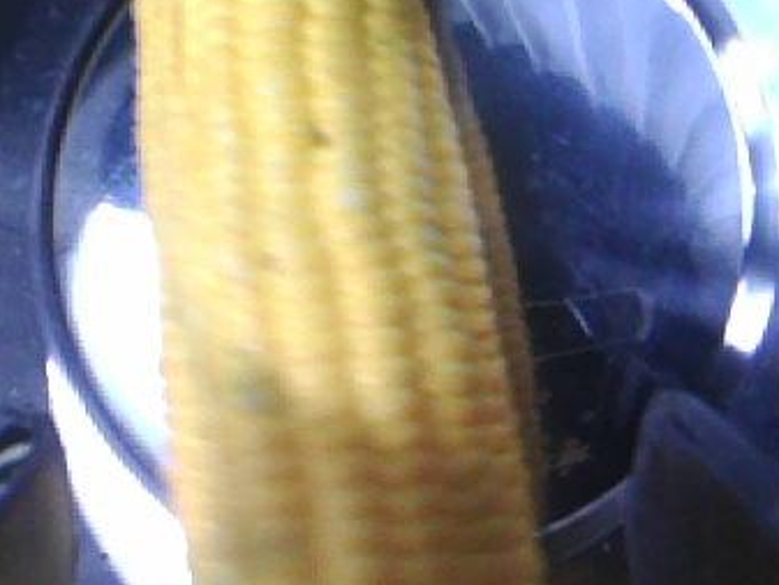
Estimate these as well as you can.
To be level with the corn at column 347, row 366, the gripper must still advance 0.03 metres.
